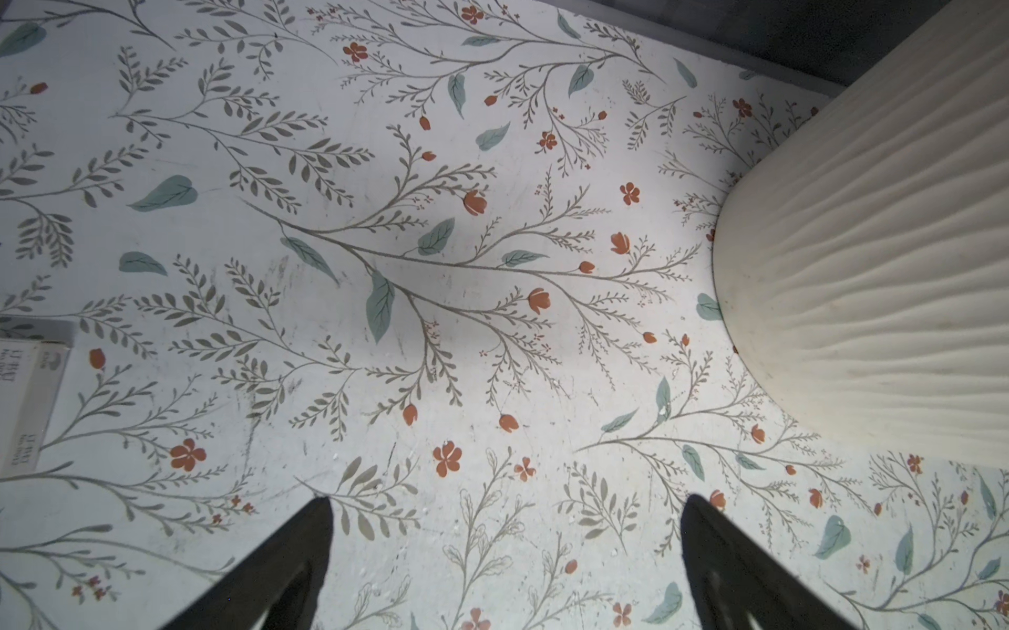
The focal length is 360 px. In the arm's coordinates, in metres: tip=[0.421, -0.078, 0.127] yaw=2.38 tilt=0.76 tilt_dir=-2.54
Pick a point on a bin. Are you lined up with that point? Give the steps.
Bin: pixel (874, 273)
Where the gripper would land if lowered straight down: (463, 468)
Gap right in the picture ≈ 0.177 m
Gap up in the picture ≈ 0.085 m
Picture right, in the arm's axes = (cos(yaw), sin(yaw)) = (cos(2.38), sin(2.38)) = (-0.724, 0.690)
Picture up, in the arm's axes = (-sin(yaw), cos(yaw)) = (-0.690, -0.724)
Move = gap right × picture right + gap up × picture up = 0.177 × (-0.724, 0.690) + 0.085 × (-0.690, -0.724) = (-0.187, 0.061) m
Target = tip + move = (0.421, -0.078) + (-0.187, 0.061) = (0.234, -0.017) m
Length of the move = √((-0.187)² + 0.061²) = 0.197 m
Lined up (within 0.02 m)? 0.197 ≥ 0.02, so no
